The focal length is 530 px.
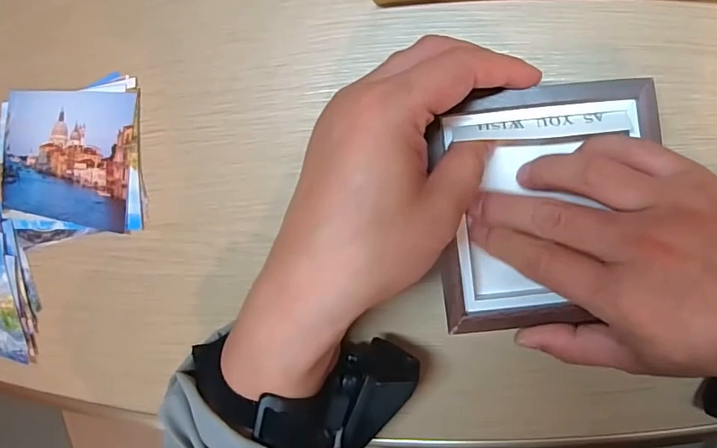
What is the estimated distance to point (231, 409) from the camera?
24.3cm

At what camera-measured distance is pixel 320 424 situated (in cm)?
26.5

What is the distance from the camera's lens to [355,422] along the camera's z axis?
26.4cm

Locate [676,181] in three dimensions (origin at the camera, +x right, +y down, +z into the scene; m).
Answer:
(0.137, -0.019, 0.199)

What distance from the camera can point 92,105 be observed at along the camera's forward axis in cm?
32.7

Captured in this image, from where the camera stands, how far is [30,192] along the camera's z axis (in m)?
0.35

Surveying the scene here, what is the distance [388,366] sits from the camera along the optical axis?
10.03 inches

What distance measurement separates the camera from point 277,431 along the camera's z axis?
242mm

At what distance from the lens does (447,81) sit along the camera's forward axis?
0.21 meters

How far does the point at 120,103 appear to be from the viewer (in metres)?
0.32
